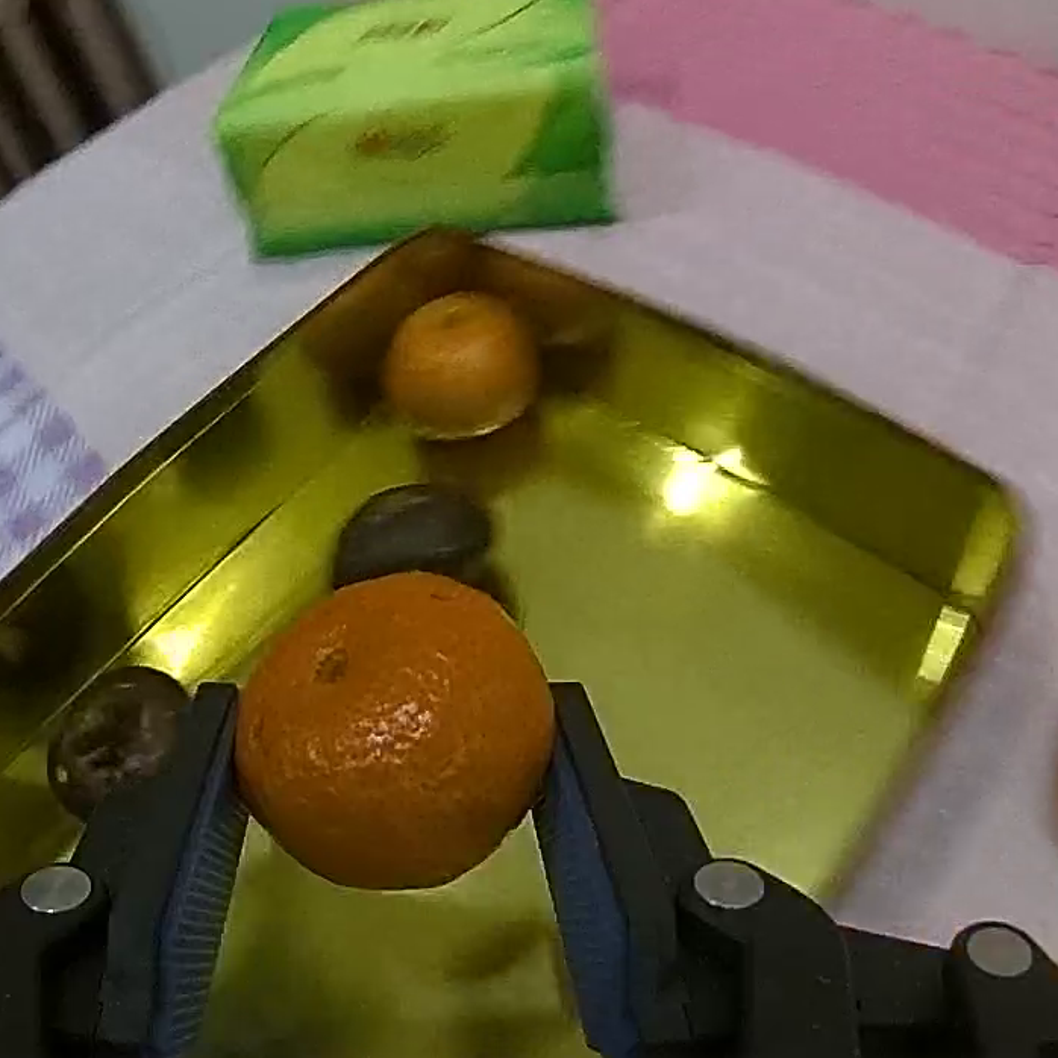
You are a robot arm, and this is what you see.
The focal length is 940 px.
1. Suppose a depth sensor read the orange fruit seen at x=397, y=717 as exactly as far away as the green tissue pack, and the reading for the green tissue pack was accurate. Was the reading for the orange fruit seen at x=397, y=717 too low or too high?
Too high
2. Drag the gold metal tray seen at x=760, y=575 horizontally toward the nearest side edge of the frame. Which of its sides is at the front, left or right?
Right
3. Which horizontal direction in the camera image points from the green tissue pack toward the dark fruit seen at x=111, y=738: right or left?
Left
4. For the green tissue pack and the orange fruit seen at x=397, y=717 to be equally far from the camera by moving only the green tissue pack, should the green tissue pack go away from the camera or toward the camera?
Toward the camera
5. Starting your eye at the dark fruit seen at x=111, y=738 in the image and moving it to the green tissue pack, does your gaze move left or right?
Right
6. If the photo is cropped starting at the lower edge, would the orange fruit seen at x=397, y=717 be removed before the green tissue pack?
Yes
